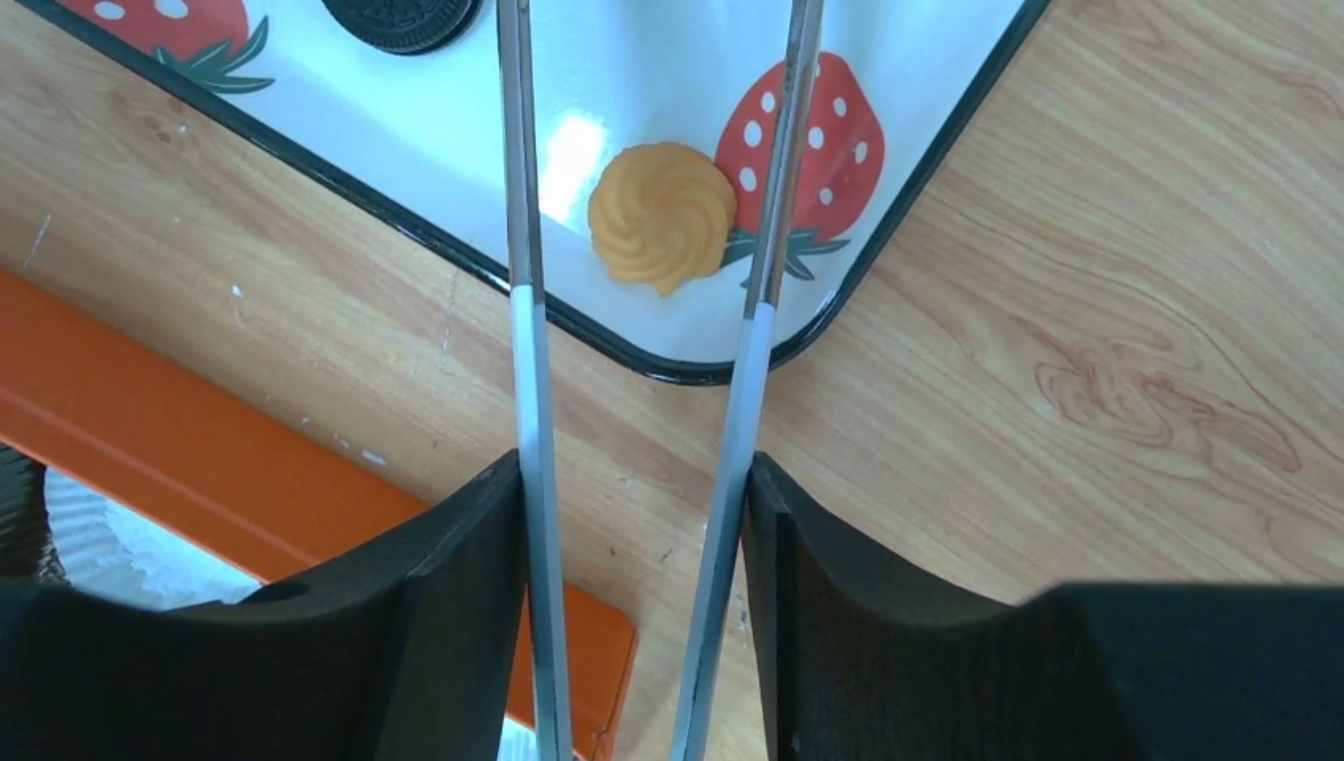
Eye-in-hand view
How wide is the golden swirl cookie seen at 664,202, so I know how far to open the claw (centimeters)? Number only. 3.9
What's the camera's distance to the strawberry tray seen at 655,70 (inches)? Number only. 7.4
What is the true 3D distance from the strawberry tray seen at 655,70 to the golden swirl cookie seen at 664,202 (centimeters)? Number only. 3.6
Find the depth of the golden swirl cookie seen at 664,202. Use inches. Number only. 7.4
